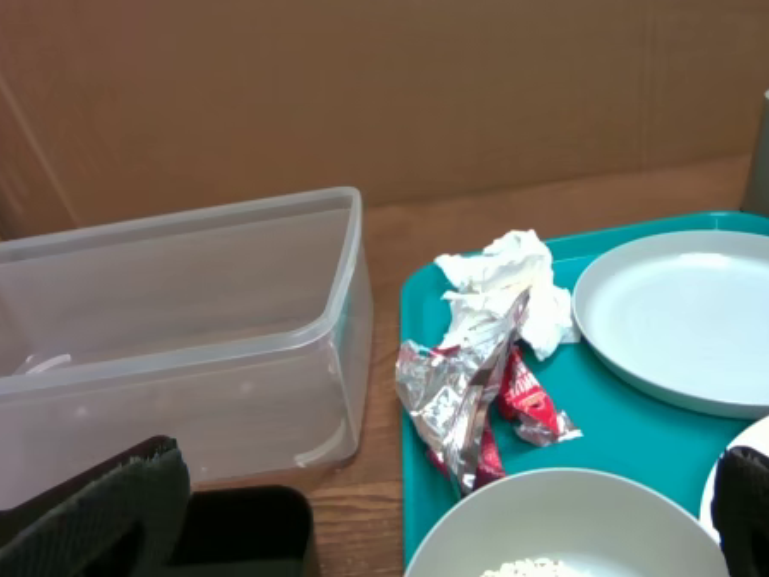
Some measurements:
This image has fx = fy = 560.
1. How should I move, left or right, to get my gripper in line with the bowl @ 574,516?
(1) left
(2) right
(2)
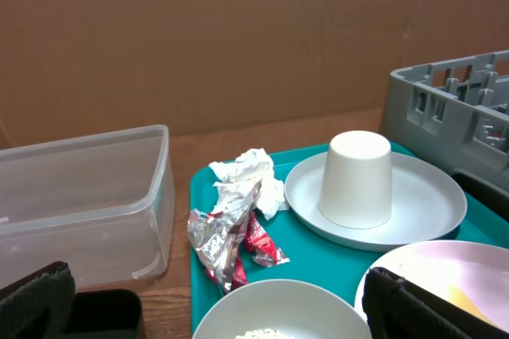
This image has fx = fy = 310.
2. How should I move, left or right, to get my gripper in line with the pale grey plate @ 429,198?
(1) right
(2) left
(1)
